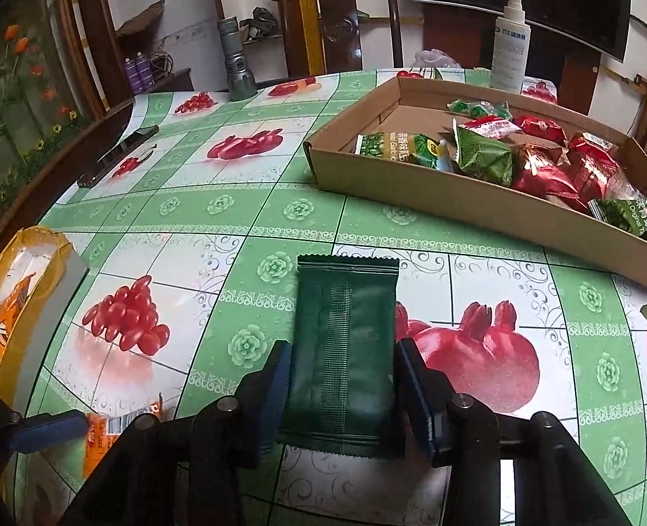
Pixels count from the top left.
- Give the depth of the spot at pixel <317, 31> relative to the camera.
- 103.7cm
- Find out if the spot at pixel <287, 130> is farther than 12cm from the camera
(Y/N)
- Y
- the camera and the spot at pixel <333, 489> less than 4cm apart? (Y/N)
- N
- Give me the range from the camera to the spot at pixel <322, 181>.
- 20.1cm
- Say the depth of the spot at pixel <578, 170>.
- 14.4cm
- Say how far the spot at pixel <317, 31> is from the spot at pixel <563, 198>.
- 137.8cm
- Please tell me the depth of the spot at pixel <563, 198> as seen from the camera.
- 13.9cm
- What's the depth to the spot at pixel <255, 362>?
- 13.1cm
